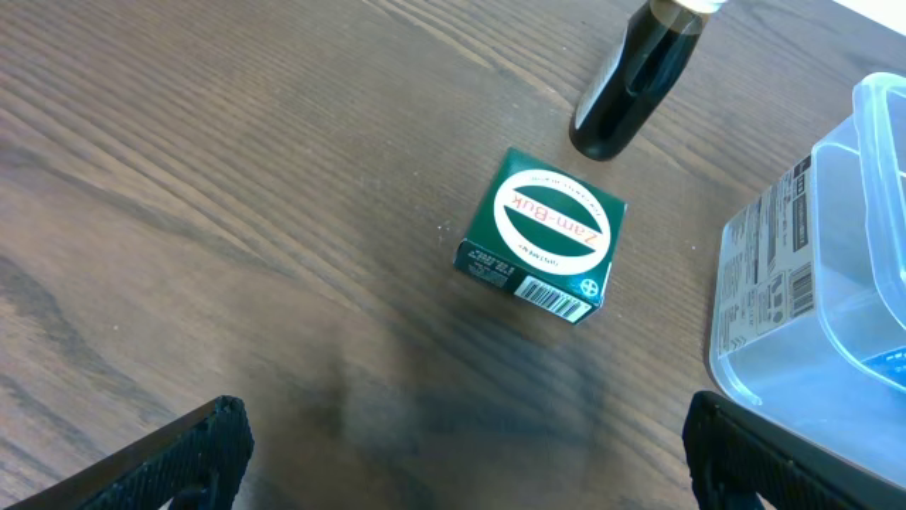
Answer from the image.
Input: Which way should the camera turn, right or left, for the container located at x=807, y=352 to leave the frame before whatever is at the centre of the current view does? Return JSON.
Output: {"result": "left"}
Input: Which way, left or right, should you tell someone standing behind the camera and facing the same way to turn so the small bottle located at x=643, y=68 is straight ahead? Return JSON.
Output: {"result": "right"}
